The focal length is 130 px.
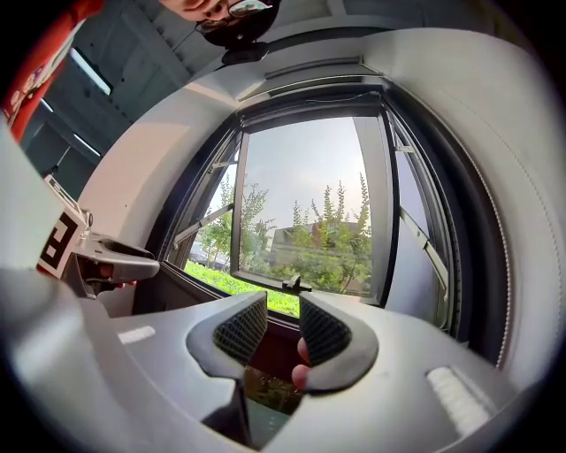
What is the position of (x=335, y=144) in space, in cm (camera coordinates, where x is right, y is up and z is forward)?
(21.9, 33.9, 48.1)

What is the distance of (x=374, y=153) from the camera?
426 mm

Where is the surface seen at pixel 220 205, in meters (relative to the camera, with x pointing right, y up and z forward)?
(-0.280, 0.095, 0.571)

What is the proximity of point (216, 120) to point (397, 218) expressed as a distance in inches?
32.44

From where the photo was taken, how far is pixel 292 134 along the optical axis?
0.547 meters

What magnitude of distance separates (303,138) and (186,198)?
0.530m

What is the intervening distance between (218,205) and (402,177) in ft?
2.360

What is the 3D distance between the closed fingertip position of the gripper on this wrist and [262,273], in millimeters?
536

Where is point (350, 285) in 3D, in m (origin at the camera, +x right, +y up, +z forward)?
(0.266, -0.229, 0.467)

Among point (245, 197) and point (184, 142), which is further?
point (245, 197)

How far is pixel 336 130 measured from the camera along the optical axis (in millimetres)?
474

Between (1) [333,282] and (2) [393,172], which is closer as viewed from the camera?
(2) [393,172]

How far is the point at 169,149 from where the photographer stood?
32.8cm

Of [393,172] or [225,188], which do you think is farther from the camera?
[225,188]

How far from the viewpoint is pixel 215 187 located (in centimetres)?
53.4

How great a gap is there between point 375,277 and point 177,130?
0.892 meters

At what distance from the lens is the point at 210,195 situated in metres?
0.515

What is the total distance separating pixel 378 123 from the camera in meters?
0.395

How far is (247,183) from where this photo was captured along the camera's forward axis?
62.9 centimetres

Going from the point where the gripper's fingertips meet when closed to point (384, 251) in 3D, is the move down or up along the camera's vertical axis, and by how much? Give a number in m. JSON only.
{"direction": "down", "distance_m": 0.036}

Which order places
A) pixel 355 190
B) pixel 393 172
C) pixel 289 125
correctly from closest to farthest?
1. pixel 393 172
2. pixel 355 190
3. pixel 289 125

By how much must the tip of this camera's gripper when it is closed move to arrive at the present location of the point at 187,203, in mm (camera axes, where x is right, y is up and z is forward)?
(-311, 130, 287)

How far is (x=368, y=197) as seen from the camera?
0.445 metres

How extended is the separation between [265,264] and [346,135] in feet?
2.180

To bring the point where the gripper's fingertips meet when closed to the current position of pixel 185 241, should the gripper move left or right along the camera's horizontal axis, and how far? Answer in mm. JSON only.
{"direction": "left", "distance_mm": 351}

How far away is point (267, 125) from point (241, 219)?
49.3 cm

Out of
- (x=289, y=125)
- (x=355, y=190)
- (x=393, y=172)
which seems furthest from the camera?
(x=289, y=125)
